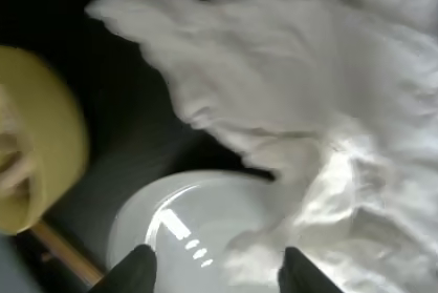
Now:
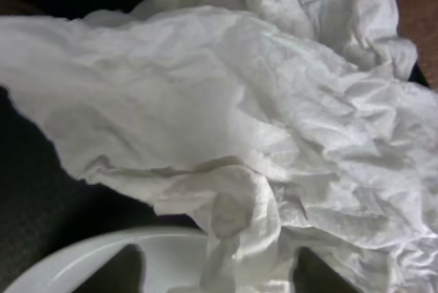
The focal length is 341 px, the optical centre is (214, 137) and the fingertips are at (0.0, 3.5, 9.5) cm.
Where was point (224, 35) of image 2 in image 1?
[302, 19]
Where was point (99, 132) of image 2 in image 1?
[204, 87]
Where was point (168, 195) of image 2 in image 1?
[257, 151]
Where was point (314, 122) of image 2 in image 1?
[382, 118]
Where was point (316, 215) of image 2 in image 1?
[392, 207]
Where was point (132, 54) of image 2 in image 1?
[223, 28]
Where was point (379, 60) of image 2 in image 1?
out of view
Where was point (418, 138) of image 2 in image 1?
out of view
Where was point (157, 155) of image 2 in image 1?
[250, 116]
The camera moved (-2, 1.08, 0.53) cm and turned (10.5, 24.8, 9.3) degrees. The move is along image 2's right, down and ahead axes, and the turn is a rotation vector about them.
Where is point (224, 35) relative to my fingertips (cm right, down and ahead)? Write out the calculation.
In image 1: (302, 19)
Lens distortion: small
With the camera's turn undone = (302, 19) rotated by (-10.5, -24.8, -9.3) degrees = (137, 86)
Parallax in x = 137 - 224 = -87 px
Pixels from centre = 137 - 214 = -77 px
Depth = (focal length · move right - pixels from centre · move ahead) / parallax = (341 · (-2) - (-77) · 0.53) / (-87) = (-682 - (-40.81)) / (-87) = -641.19 / (-87) = 7.4 cm
Right of the camera = (x - centre x) · depth / focal length = (224 - 214) · 7.4 / 341 = 0.2 cm
Down from the camera = (y - centre y) · depth / focal length = (35 - 137) · 7.4 / 341 = -2.2 cm
Offset = (right, down, depth) - fingertips = (0.2, -2.2, 7.4) - (0.0, 3.5, 9.5) = (0.2, -5.7, -2.1) cm
If I closed now, would that point be between the fingertips? no
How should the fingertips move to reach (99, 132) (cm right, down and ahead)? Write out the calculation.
In image 1: (204, 87)
Lens distortion: small
With the camera's turn undone = (204, 87) rotated by (-10.5, -24.8, -9.3) degrees = (41, 164)
Parallax in x = 41 - 99 = -58 px
Pixels from centre = 41 - 214 = -173 px
Depth = (focal length · move right - pixels from centre · move ahead) / parallax = (341 · (-2) - (-173) · 0.53) / (-58) = (-682 - (-91.69)) / (-58) = -590.31 / (-58) = 10.2 cm
Right of the camera = (x - centre x) · depth / focal length = (99 - 214) · 10.2 / 341 = -3.4 cm
Down from the camera = (y - centre y) · depth / focal length = (132 - 137) · 10.2 / 341 = -0.1 cm
Offset = (right, down, depth) - fingertips = (-3.4, -0.1, 10.2) - (0.0, 3.5, 9.5) = (-3.4, -3.6, 0.7) cm
If I closed now, would that point be between the fingertips? no
